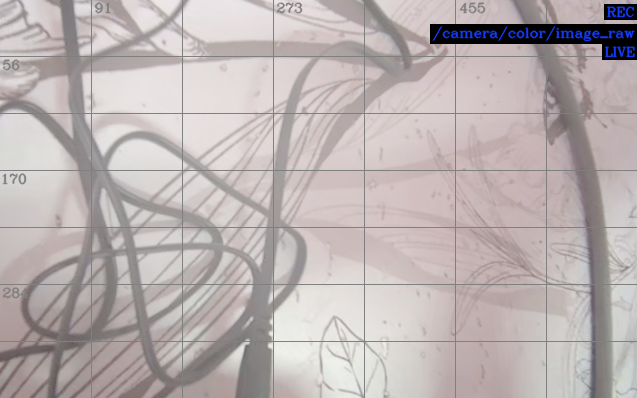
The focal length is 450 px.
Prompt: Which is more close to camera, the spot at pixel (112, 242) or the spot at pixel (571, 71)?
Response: Should be the spot at pixel (112, 242).

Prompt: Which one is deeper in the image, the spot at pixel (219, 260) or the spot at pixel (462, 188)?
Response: The spot at pixel (462, 188) lies farther out.

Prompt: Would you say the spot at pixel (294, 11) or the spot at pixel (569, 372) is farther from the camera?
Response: The spot at pixel (569, 372) lies farther out.

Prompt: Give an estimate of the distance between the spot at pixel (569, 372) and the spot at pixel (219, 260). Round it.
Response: It's about 18 cm.

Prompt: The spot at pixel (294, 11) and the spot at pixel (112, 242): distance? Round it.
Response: It's about 10 cm.

